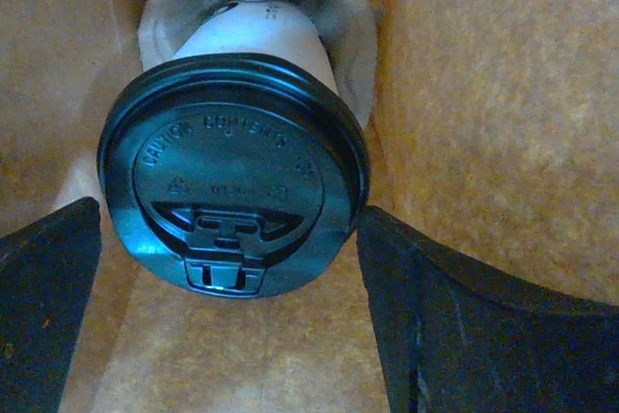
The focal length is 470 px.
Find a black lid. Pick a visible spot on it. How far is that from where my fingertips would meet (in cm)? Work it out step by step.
Where the fingertips would meet: at (227, 210), depth ≈ 14.9 cm
Black lid: at (236, 167), depth ≈ 13.4 cm
Forward = object depth - fingertip depth = 13.4 - 14.9 = -1.5 cm
Right of the fingertips ≈ 0.3 cm
Down from the fingertips ≈ -1.4 cm
Total distance = sqrt(forward^2 + right^2 + down^2) = sqrt((-1.5)^2 + 0.3^2 + (-1.4)^2) = 2.1 cm
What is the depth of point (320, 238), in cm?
14.1
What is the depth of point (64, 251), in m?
0.12
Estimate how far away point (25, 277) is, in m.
0.10
